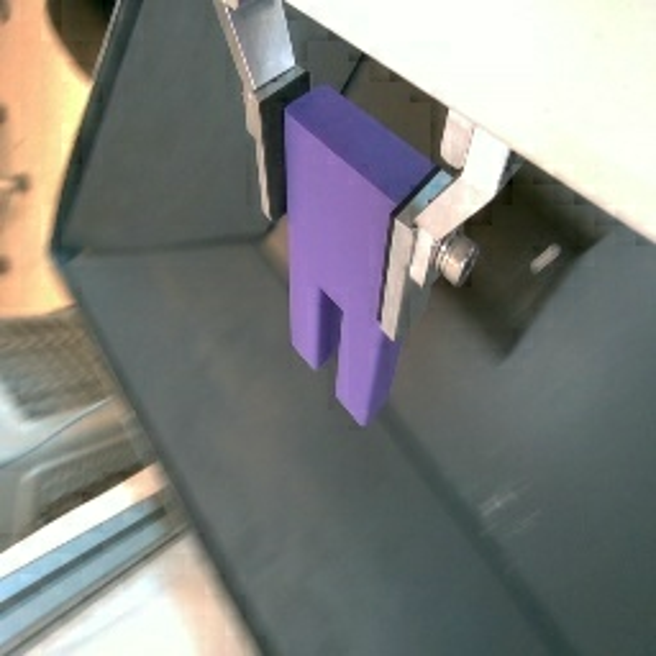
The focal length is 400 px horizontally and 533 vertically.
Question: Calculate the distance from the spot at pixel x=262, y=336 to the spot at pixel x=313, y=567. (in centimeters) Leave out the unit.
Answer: 19.4

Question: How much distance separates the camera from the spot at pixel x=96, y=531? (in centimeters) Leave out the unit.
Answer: 38.0

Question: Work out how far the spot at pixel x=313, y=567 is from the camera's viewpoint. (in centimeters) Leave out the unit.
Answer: 38.0

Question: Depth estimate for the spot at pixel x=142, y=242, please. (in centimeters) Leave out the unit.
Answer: 49.1

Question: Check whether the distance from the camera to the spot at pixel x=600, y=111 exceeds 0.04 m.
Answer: Yes.

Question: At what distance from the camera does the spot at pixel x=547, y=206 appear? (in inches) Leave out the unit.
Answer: 14.2

